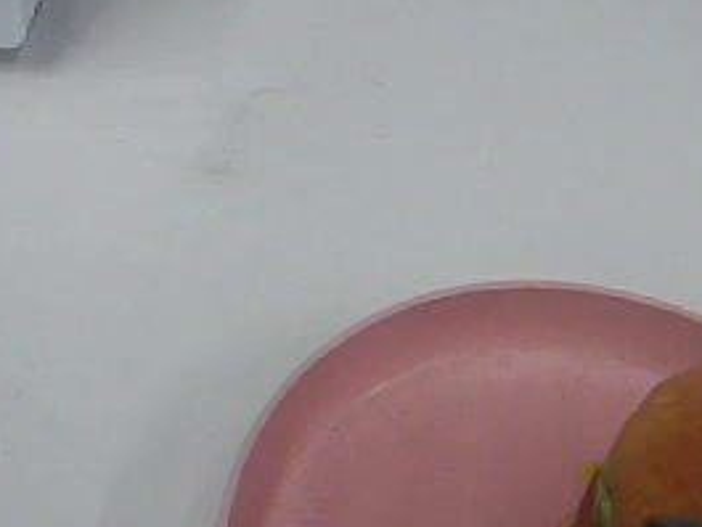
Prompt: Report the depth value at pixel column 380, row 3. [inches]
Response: 22.7 inches.

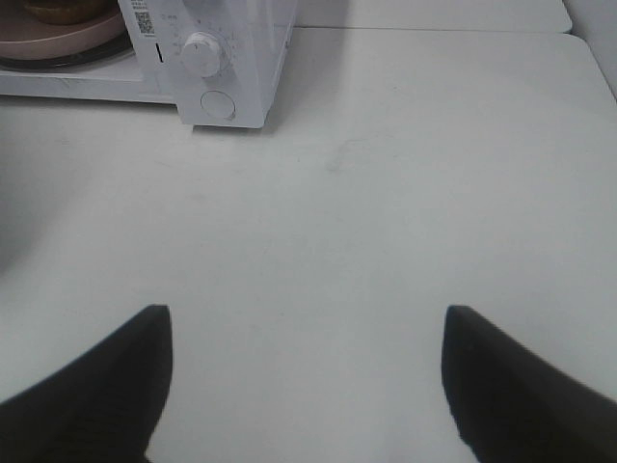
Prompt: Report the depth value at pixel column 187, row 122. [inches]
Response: 21.0 inches.

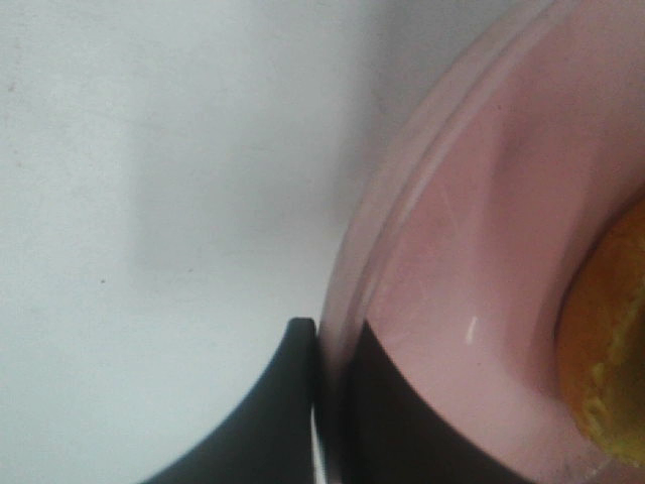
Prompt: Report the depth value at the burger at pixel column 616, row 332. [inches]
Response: 5.1 inches.

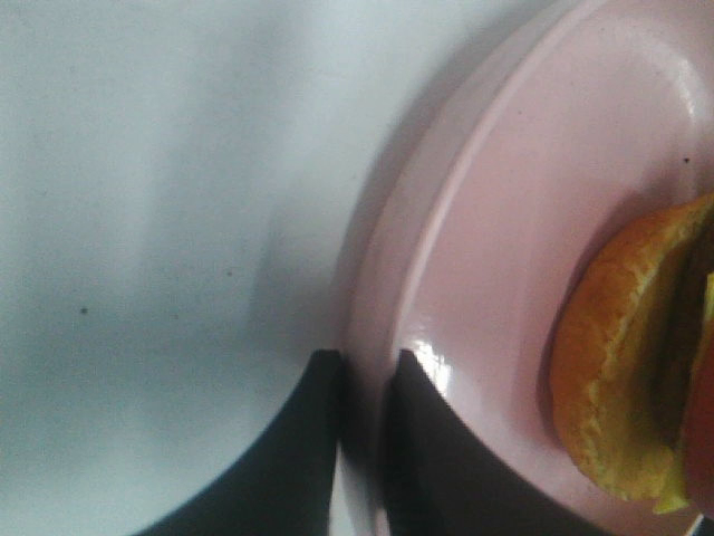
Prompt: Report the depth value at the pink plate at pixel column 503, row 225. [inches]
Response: 5.6 inches.

